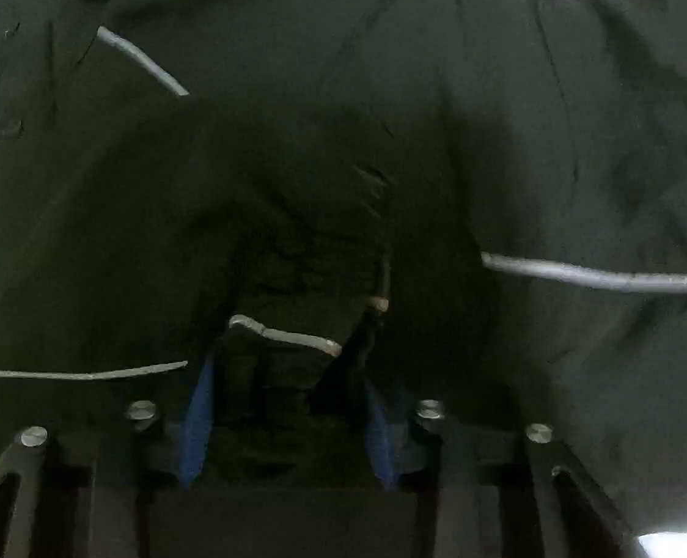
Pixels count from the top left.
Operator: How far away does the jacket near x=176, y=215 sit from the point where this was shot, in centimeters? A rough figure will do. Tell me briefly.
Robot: The jacket near x=176, y=215 appears at a camera distance of 13 centimeters.
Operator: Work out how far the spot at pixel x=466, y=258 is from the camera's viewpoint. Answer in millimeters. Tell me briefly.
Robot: The camera sees the spot at pixel x=466, y=258 at a depth of 127 millimeters.
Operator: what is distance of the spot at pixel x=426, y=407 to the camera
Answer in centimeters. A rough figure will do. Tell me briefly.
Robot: From the lens, the spot at pixel x=426, y=407 is about 8 centimeters away.
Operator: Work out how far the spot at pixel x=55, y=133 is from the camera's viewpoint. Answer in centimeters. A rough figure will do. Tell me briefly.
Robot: Seen from the camera, the spot at pixel x=55, y=133 lies at a depth of 14 centimeters.
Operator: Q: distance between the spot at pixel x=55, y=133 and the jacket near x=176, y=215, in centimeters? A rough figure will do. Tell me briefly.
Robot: Between the spot at pixel x=55, y=133 and the jacket near x=176, y=215, the distance is 9 centimeters.
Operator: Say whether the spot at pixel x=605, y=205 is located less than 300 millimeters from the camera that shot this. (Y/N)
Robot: Y.
